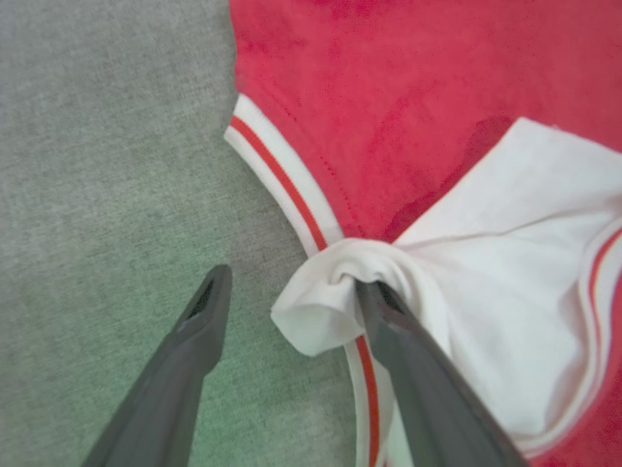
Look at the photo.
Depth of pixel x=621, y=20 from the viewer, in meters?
0.156m
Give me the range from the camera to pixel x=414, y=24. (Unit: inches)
5.7in
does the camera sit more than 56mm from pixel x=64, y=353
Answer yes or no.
yes
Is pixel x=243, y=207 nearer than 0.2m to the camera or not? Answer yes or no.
yes
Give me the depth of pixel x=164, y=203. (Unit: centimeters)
12.8cm
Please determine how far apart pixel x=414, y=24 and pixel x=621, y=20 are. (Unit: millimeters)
113mm
